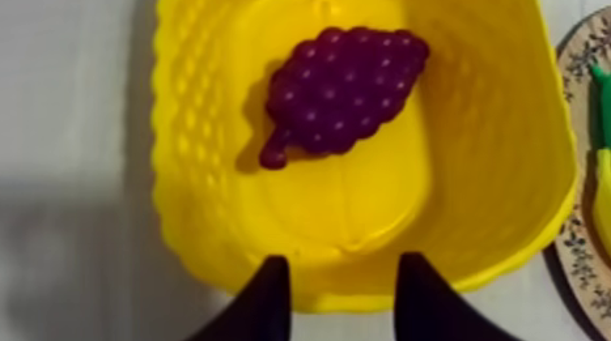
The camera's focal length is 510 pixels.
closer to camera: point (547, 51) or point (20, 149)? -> Point (547, 51)
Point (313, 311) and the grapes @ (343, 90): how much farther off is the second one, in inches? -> 3.3 in
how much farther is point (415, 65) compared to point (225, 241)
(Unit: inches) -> 2.0 in
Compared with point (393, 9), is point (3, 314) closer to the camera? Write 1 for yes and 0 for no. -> 1
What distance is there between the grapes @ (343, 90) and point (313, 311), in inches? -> 5.2 in
